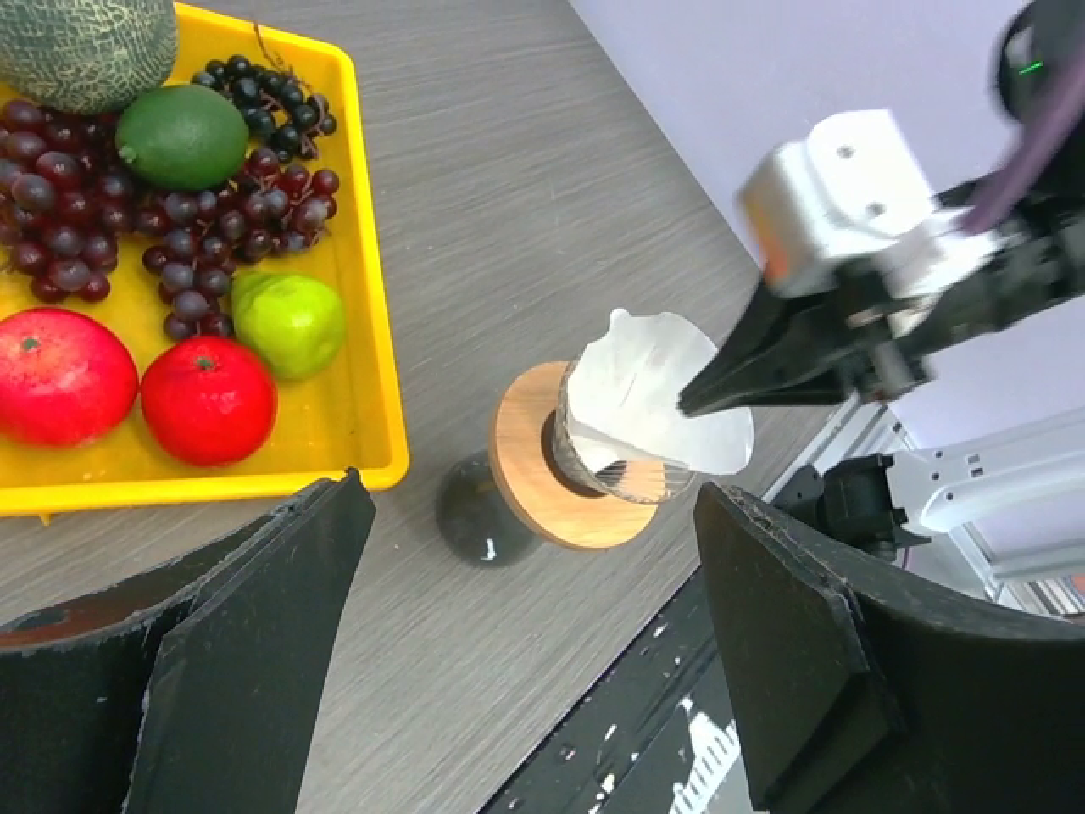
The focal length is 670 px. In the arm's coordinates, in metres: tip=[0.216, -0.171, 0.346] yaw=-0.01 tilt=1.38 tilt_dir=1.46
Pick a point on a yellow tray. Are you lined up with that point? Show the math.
Yellow tray: at (341, 419)
Spot straight below the gripper: (279, 657)
Offset right in the picture ≈ 0.014 m
Offset up in the picture ≈ 0.164 m
Picture right, in the arm's axes = (cos(yaw), sin(yaw)) = (cos(-0.01), sin(-0.01)) = (1.000, -0.010)
Picture up, in the arm's axes = (-sin(yaw), cos(yaw)) = (0.010, 1.000)
Move = offset right × picture right + offset up × picture up = 0.014 × (1.000, -0.010) + 0.164 × (0.010, 1.000) = (0.016, 0.164) m
Target = tip + move = (0.216, -0.171) + (0.016, 0.164) = (0.232, -0.007) m
Distance to move = √(0.016² + 0.164²) = 0.165 m
Lined up (within 0.02 m)? 0.165 ≥ 0.02, so no
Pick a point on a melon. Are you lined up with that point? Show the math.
Melon: at (73, 55)
Spot straight below the gripper: (279, 657)
Offset right in the picture ≈ -0.183 m
Offset up in the picture ≈ 0.298 m
Picture right, in the arm's axes = (cos(yaw), sin(yaw)) = (cos(-0.01), sin(-0.01)) = (1.000, -0.010)
Picture up, in the arm's axes = (-sin(yaw), cos(yaw)) = (0.010, 1.000)
Move = offset right × picture right + offset up × picture up = -0.183 × (1.000, -0.010) + 0.298 × (0.010, 1.000) = (-0.180, 0.300) m
Target = tip + move = (0.216, -0.171) + (-0.180, 0.300) = (0.036, 0.129) m
Distance to move = √((-0.180)² + 0.300²) = 0.350 m
Lined up (within 0.02 m)? 0.350 ≥ 0.02, so no
